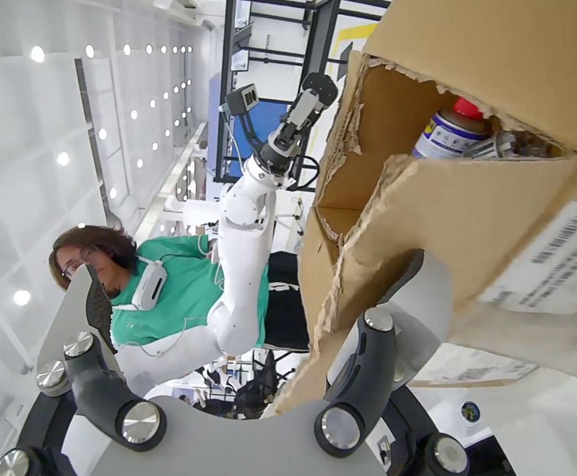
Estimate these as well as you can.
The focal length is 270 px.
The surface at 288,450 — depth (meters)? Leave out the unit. 0.054
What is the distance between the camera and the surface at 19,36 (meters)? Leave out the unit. 2.340
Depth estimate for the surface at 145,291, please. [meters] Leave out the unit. 0.702
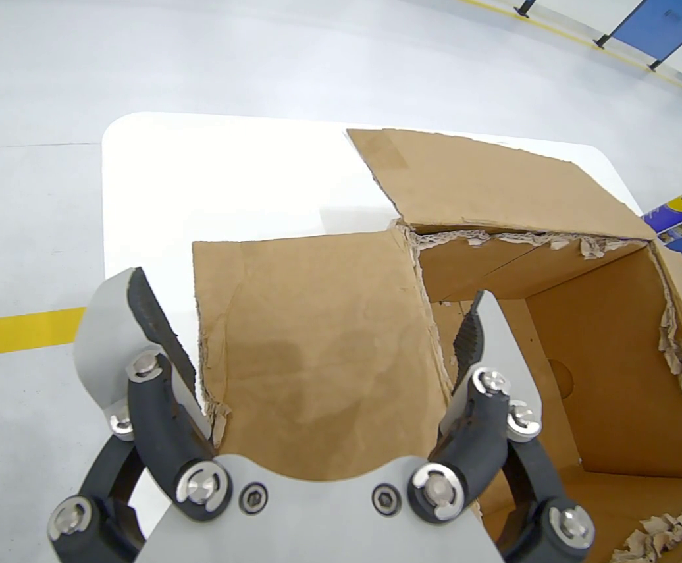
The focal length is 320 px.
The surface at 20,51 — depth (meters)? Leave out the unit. 1.023
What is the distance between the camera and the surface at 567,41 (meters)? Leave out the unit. 2.983
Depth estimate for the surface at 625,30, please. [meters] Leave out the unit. 3.274
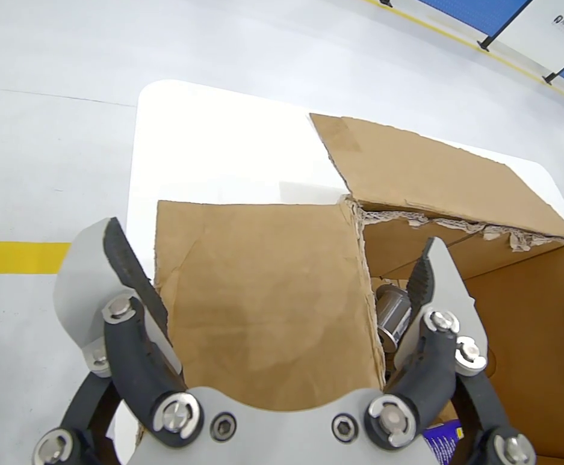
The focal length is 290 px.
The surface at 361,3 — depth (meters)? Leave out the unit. 2.294
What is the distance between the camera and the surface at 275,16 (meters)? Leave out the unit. 1.767
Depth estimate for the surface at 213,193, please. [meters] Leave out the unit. 0.336
